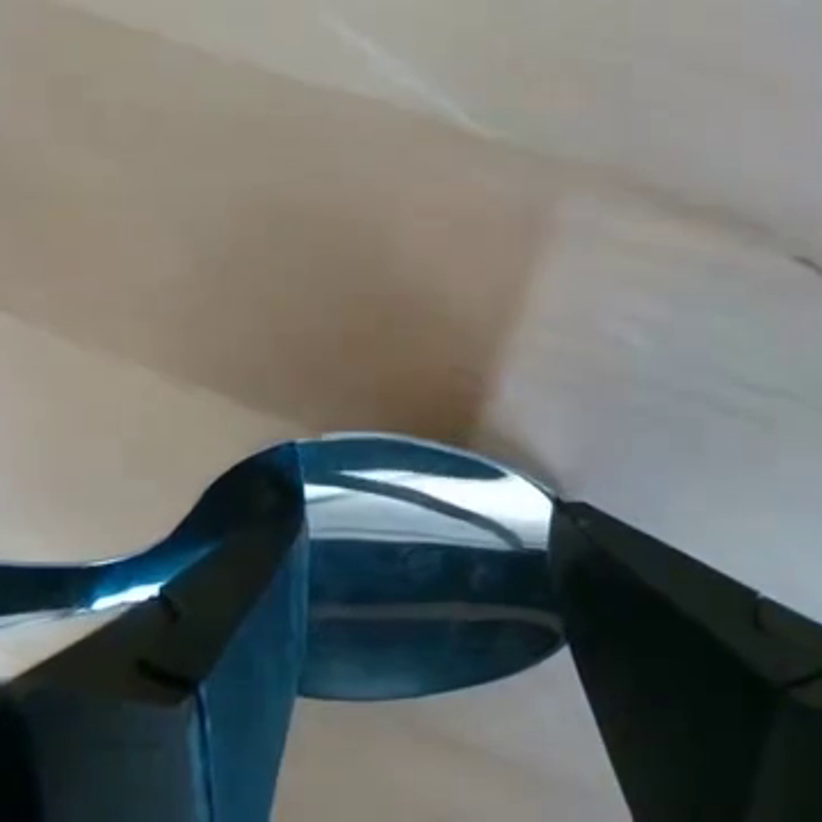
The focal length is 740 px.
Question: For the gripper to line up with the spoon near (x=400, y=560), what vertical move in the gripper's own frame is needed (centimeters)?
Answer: Shift 0.1 cm down to line up.

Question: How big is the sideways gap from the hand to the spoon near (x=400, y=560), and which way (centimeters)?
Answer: I'd say 0.7 cm left.

